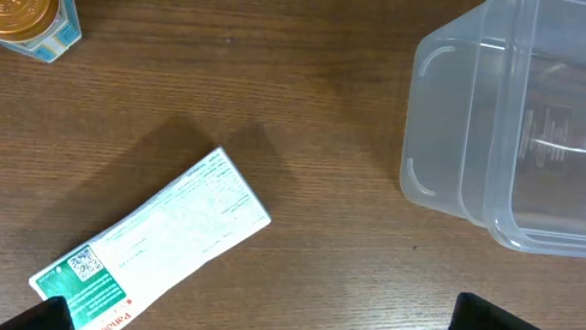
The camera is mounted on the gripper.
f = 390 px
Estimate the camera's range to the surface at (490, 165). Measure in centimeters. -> 18.9 cm
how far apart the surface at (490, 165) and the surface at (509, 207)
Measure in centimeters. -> 2.2 cm
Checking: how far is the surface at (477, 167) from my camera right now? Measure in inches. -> 7.9 in
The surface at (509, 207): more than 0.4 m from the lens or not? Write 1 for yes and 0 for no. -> 0
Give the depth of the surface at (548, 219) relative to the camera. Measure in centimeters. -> 30.0 cm
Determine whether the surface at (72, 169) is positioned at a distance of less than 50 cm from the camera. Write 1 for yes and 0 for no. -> 1
